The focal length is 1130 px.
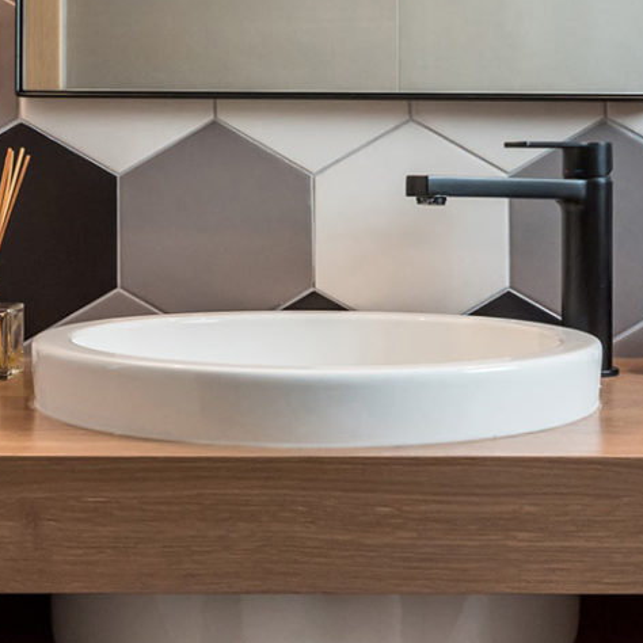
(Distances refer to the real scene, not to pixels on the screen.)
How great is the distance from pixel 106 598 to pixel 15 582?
131mm

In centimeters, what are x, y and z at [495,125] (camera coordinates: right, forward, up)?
(20, 130, 23)

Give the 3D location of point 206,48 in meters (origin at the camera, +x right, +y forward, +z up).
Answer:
(-0.13, 1.29, 0.31)

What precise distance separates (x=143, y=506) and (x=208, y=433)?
7cm

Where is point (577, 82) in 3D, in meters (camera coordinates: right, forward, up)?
(0.29, 1.28, 0.27)

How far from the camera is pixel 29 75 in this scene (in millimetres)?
1289

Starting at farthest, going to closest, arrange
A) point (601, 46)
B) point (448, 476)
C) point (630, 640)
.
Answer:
point (601, 46), point (630, 640), point (448, 476)

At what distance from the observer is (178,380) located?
79 cm

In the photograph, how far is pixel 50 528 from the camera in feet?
2.51

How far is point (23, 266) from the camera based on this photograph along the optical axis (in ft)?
4.32

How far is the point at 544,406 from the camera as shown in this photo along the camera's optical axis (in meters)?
0.83

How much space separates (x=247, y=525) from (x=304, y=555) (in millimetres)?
44

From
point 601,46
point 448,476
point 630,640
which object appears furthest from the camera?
point 601,46

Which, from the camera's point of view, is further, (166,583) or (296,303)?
(296,303)

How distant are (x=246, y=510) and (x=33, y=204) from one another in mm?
677

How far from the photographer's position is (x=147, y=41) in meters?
1.28

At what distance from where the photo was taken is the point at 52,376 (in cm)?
88

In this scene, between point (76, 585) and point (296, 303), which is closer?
point (76, 585)

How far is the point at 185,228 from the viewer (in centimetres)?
131

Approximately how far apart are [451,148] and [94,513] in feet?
2.30

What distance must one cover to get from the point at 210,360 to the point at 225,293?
0.50 ft

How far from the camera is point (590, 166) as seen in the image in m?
1.15

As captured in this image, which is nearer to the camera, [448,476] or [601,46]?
[448,476]
